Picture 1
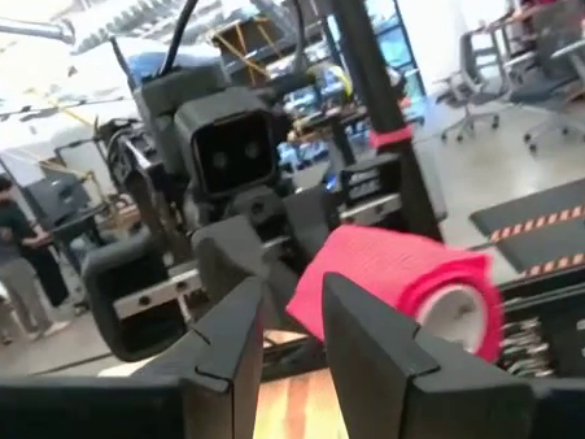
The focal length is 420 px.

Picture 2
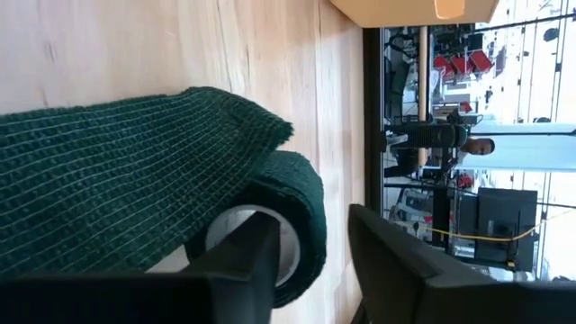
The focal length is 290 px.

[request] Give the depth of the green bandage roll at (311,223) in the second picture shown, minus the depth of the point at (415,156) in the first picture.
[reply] -46.4 cm
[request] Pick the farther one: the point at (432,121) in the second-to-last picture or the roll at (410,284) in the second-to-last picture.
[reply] the point at (432,121) in the second-to-last picture
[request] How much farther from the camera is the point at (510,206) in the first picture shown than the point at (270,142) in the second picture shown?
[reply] 287.2 cm
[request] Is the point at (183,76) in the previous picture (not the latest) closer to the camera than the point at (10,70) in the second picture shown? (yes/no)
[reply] no
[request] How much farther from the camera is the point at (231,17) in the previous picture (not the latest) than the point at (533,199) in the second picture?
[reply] 263.9 cm
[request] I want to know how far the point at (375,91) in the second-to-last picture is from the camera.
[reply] 53.7 cm
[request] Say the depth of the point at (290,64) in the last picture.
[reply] 18.9 cm
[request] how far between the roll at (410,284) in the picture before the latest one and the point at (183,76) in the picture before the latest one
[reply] 19.9 cm
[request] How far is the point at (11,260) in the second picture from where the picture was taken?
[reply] 6.5 cm
